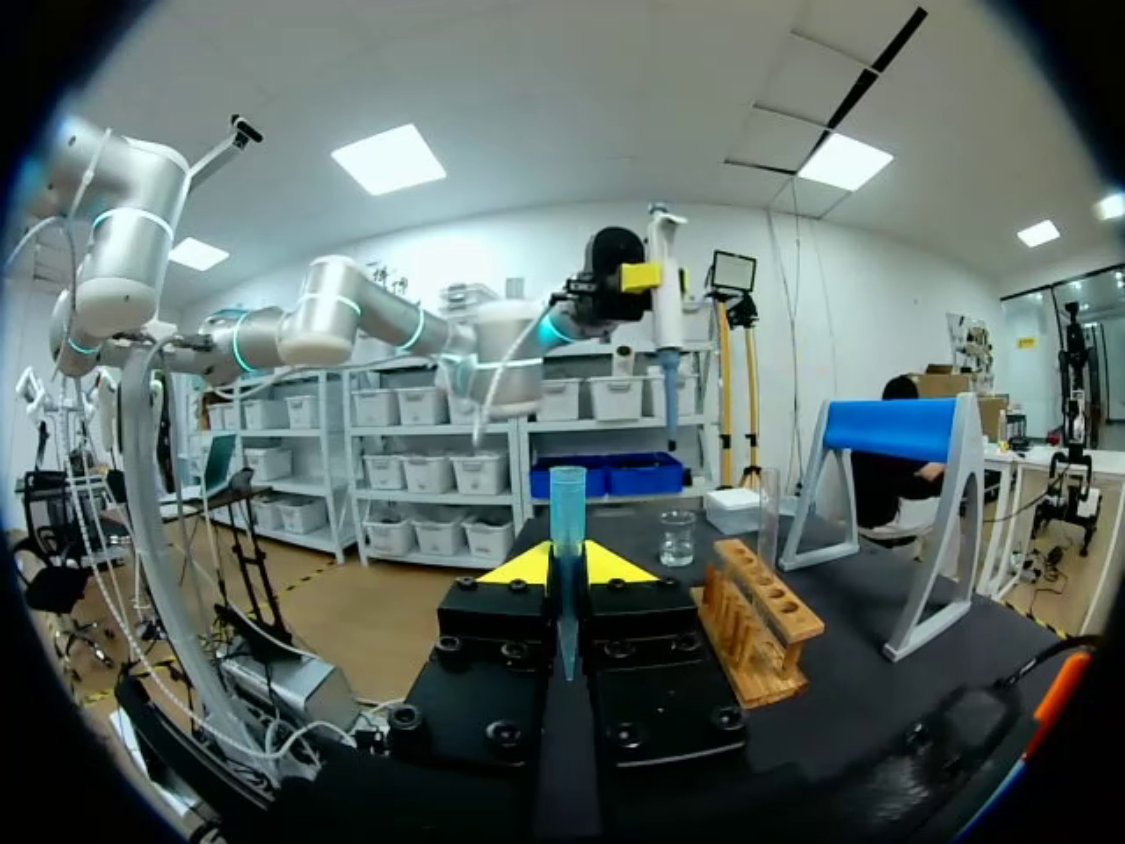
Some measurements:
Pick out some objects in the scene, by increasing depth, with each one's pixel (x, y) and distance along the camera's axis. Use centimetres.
- wooden test tube rack: [758, 628]; 32.6 cm
- glass beaker: [677, 526]; 57.3 cm
- white storage bin: [735, 510]; 68.3 cm
- blue plastic bin: [647, 472]; 197.2 cm
- white storage bin: [614, 398]; 197.2 cm
- white storage bin: [686, 384]; 199.9 cm
- white storage bin: [484, 472]; 207.6 cm
- white storage bin: [559, 398]; 209.2 cm
- white storage bin: [486, 540]; 210.6 cm
- white box: [382, 538]; 210.9 cm
- white storage bin: [422, 473]; 211.9 cm
- white box: [443, 538]; 212.5 cm
- white storage bin: [303, 410]; 214.9 cm
- white storage bin: [378, 407]; 215.0 cm
- white storage bin: [420, 405]; 215.7 cm
- white storage bin: [259, 414]; 220.2 cm
- white storage bin: [384, 472]; 220.8 cm
- white storage bin: [301, 516]; 225.3 cm
- white storage bin: [269, 463]; 226.6 cm
- blue plastic bin: [595, 465]; 236.1 cm

